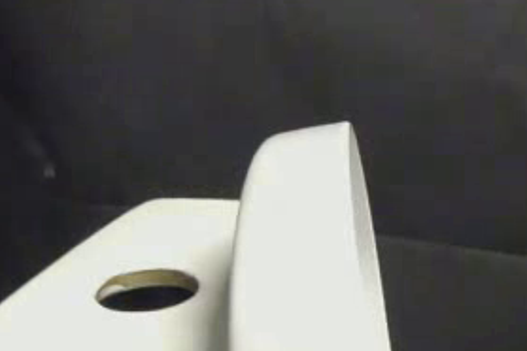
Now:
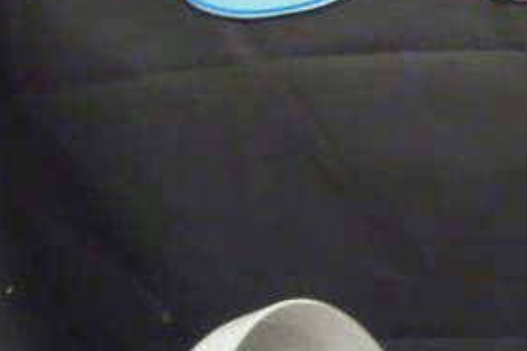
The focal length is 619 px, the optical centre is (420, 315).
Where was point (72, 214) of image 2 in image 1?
out of view
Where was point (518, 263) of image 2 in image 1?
[446, 171]
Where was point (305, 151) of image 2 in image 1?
[256, 16]
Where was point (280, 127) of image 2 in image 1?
out of view
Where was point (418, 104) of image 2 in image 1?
out of view
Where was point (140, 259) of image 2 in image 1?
[31, 109]
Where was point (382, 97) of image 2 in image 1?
out of view
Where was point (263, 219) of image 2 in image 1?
[187, 81]
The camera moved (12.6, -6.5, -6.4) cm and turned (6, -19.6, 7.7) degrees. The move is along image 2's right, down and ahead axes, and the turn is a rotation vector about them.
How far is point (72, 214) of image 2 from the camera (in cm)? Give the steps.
In image 1: out of view, so can't triangulate
Depth by eye ~ 74.6 cm
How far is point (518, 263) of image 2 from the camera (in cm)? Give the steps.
In image 1: (446, 171)
Lens distortion: too large to triangulate
Depth by eye ~ 73.1 cm
